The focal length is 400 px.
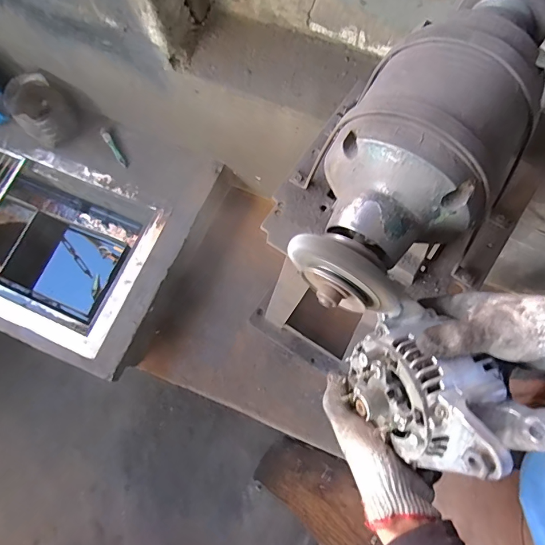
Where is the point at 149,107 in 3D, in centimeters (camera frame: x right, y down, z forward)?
(-37.0, -49.6, 120.8)

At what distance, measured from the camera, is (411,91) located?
353 millimetres

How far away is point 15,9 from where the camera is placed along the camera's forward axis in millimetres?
1011

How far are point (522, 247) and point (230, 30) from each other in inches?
36.53

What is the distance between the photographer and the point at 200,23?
969 mm

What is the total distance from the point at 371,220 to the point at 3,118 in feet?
5.02

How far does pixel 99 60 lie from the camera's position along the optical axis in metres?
1.08

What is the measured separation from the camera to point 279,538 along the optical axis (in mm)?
1813

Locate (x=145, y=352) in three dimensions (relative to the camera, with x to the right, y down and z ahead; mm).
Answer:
(-393, 246, 1238)

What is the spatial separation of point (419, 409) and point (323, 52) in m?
0.88

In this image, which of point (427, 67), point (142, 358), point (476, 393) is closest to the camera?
point (476, 393)

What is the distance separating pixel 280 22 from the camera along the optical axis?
0.94 meters

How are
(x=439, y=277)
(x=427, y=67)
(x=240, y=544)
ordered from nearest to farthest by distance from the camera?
1. (x=427, y=67)
2. (x=439, y=277)
3. (x=240, y=544)

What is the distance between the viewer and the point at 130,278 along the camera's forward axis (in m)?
1.23

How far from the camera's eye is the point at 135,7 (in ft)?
2.71

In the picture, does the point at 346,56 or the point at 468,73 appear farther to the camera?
the point at 346,56

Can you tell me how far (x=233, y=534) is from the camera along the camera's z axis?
182.8 cm

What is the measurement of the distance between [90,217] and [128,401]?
1041mm

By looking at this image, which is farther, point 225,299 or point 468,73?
point 225,299

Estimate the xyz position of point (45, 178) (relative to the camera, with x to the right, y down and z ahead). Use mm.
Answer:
(-809, -336, 1431)

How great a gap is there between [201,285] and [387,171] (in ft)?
3.31

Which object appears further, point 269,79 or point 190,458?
point 190,458

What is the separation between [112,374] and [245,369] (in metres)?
0.40
